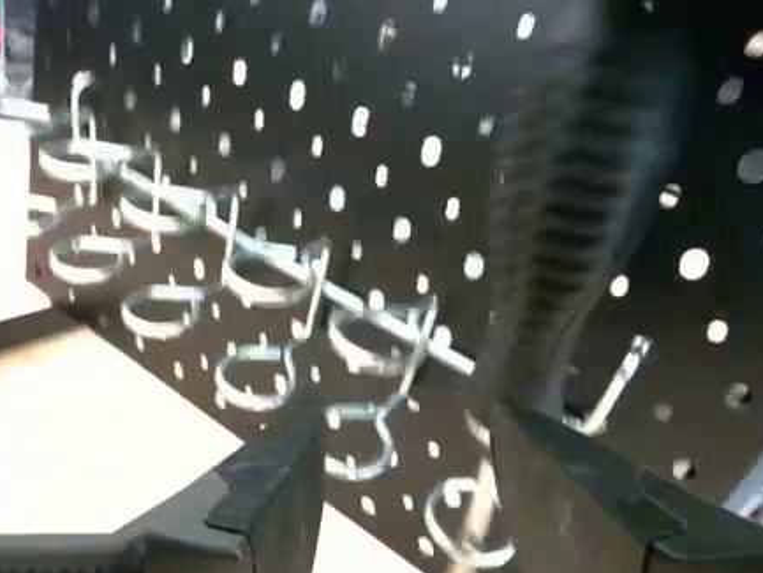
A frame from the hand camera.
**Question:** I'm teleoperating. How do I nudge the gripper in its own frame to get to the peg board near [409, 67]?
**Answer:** right 0.2in, up 2.6in and forward 3.2in

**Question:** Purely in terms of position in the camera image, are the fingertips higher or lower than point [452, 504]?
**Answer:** higher

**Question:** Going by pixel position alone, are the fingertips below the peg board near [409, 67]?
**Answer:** yes

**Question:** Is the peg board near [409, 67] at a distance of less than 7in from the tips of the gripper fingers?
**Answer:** yes

